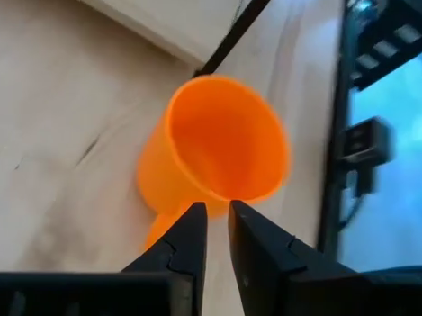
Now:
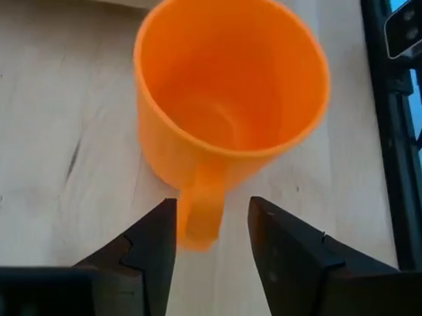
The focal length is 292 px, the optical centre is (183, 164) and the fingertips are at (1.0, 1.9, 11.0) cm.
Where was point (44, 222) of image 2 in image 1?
[49, 190]
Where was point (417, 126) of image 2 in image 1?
[344, 213]
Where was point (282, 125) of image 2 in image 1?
[249, 185]
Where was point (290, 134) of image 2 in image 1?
[253, 194]
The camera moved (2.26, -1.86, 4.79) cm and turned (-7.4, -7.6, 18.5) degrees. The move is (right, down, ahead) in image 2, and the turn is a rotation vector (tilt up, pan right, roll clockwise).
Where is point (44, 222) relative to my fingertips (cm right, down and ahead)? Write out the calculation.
Match in image 1: (49, 190)
Lens distortion: small
Corrected for the turn = (49, 190) rotated by (7.4, 7.6, -18.5) degrees = (102, 185)
Shift in x = 102 - 44 = 58 px
Pixels from centre = 102 - 183 = -81 px
Depth = (focal length * move right - pixels from centre * move ahead) / shift = (292 * 2.26 - (-81) * 4.79) / 58 = (659.92 - (-387.99)) / 58 = 1047.91 / 58 = 18.1 cm
Right of the camera = (x - centre x) * depth / focal length = (44 - 183) * 18.1 / 292 = -8.6 cm
Down from the camera = (y - centre y) * depth / focal length = (222 - 164) * 18.1 / 292 = 3.6 cm
Offset = (right, down, depth) - fingertips = (-8.6, 3.6, 18.1) - (1.0, 1.9, 11.0) = (-9.6, 1.7, 7.1) cm
Between the fingers? no
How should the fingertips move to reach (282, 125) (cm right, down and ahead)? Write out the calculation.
Match in image 1: (249, 185)
Lens distortion: small
Corrected for the turn = (249, 185) rotated by (7.4, 7.6, -18.5) degrees = (288, 118)
Shift in y = 118 - 125 = -7 px, too small to triangulate
Estimated depth ~ 15.4 cm
Right of the camera = (x - centre x) * depth / focal length = (282 - 183) * 15.4 / 292 = 5.2 cm
Down from the camera = (y - centre y) * depth / focal length = (125 - 164) * 15.4 / 292 = -2.1 cm
Offset = (right, down, depth) - fingertips = (5.2, -2.1, 15.4) - (1.0, 1.9, 11.0) = (4.2, -4.0, 4.4) cm
Between the fingers? no
